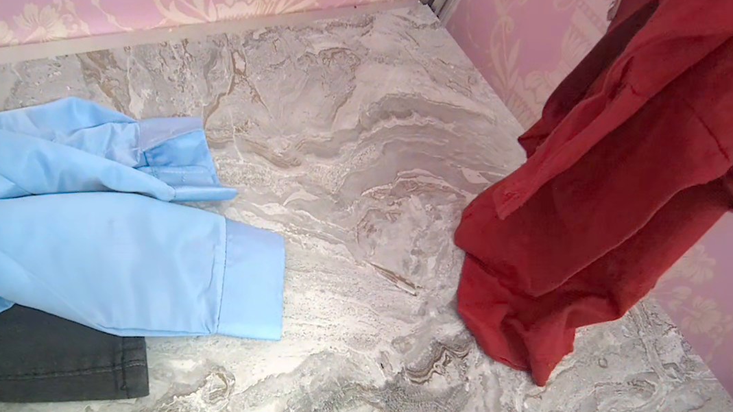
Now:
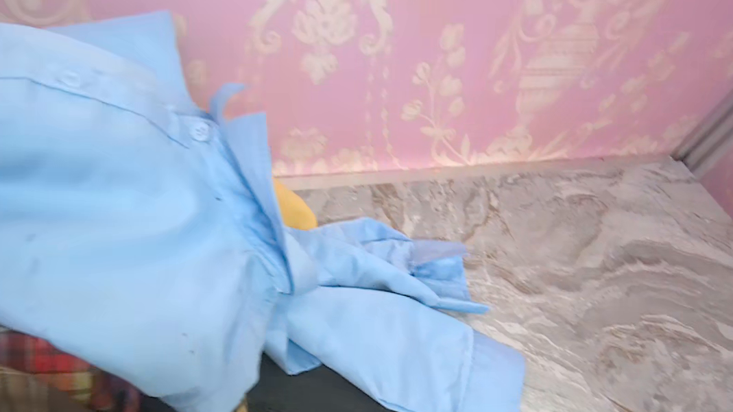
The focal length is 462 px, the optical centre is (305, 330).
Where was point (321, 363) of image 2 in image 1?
[12, 303]
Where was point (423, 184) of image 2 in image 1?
[150, 47]
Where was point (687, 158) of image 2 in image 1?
[433, 0]
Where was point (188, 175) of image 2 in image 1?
out of view
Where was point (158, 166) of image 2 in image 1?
out of view
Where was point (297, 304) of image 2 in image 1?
out of view
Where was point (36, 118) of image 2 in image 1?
out of view
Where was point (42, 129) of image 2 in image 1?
out of view
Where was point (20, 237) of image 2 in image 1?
out of view
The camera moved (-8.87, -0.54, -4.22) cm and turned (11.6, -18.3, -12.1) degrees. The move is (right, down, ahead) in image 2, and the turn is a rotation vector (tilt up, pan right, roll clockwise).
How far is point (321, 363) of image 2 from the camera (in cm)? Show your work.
Same point in image 1: (12, 303)
Lens distortion: small
With the camera's turn undone = (12, 303) rotated by (-11.6, 18.3, 12.1) degrees = (190, 356)
Disparity in x = 190 - 321 = -131 px
Pixels from centre = 190 - 305 = -115 px
Depth = (focal length × move right - pixels from centre × move ahead) / disparity = (462 × (-8.87) - (-115) × (-4.22)) / (-131) = (-4097.94 - 485.3) / (-131) = -4583.24 / (-131) = 35.0 cm
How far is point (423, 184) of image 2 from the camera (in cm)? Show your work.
Same point in image 1: (150, 47)
Lens distortion: small, but non-square pixels can throw off triangulation
Depth by eye ≈ 54.2 cm
